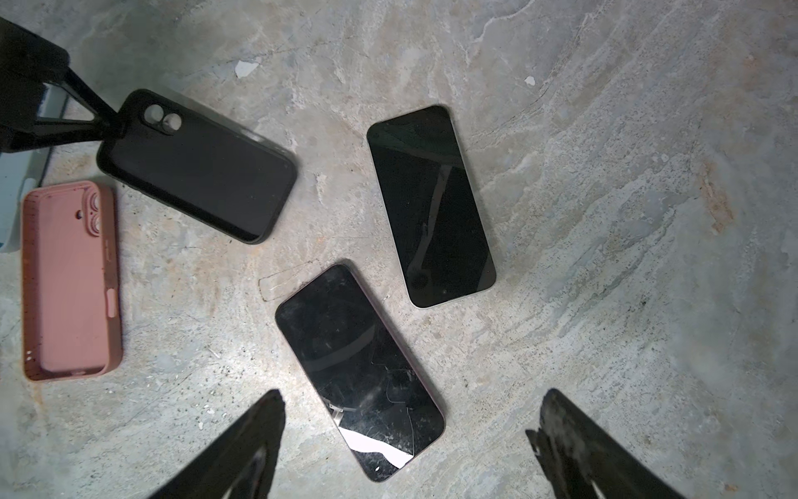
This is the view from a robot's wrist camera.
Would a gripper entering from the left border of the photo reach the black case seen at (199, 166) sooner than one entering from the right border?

yes

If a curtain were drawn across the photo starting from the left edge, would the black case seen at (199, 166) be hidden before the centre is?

yes

